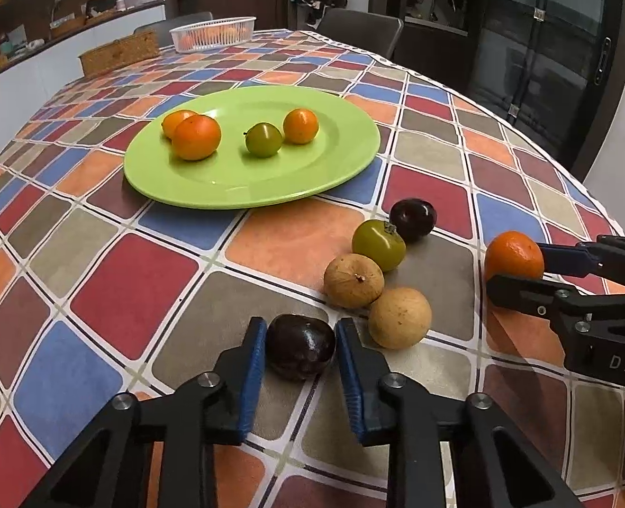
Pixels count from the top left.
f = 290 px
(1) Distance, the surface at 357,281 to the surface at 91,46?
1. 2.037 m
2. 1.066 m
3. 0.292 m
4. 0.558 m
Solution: 1
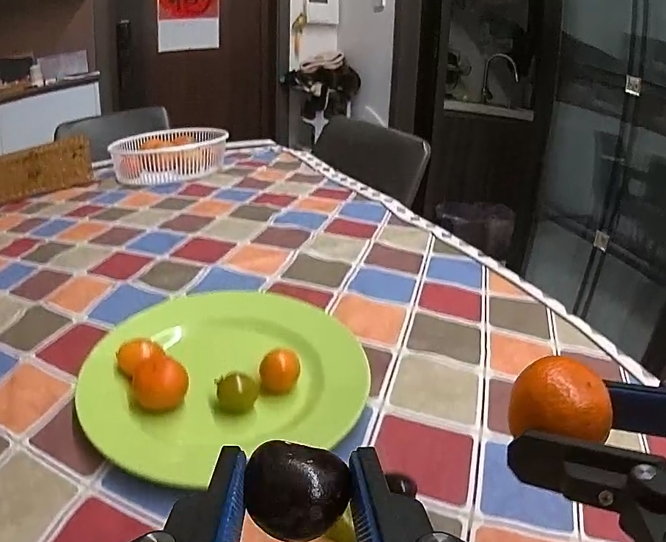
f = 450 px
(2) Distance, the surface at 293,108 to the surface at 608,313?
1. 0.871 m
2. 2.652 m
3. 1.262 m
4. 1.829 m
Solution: 4
